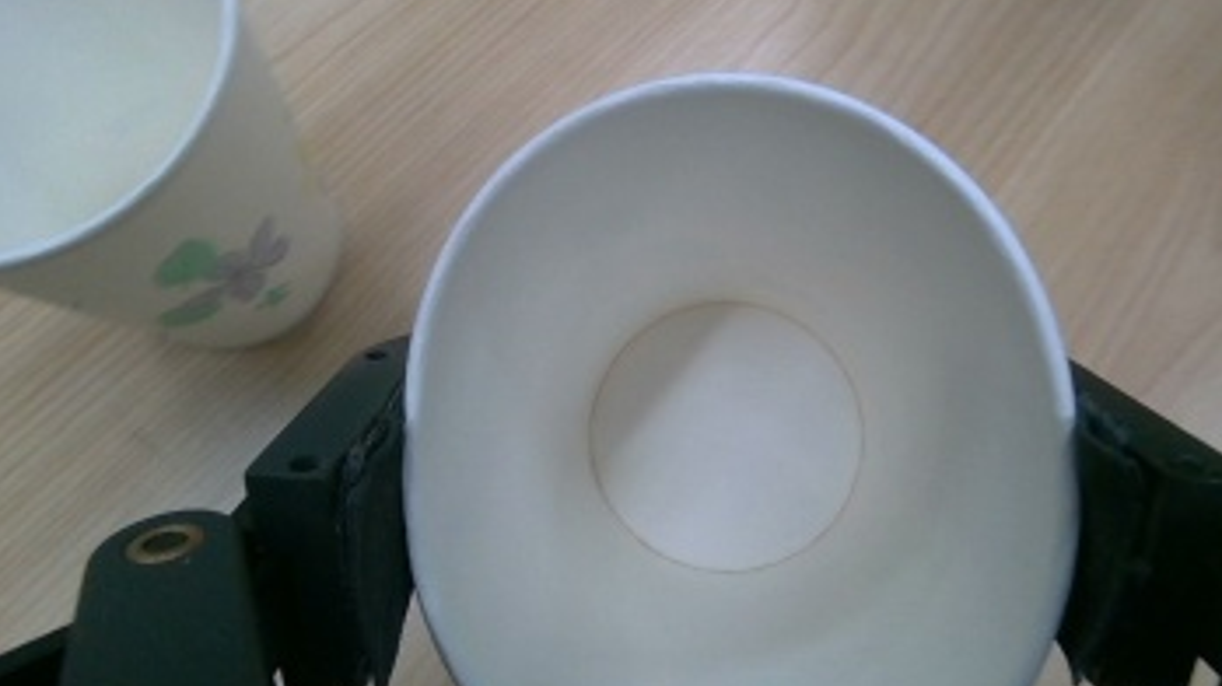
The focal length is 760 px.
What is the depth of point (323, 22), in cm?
20.3
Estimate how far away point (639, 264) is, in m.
0.11
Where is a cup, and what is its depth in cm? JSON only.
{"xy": [740, 425], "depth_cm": 13.0}
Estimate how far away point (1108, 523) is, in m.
0.07
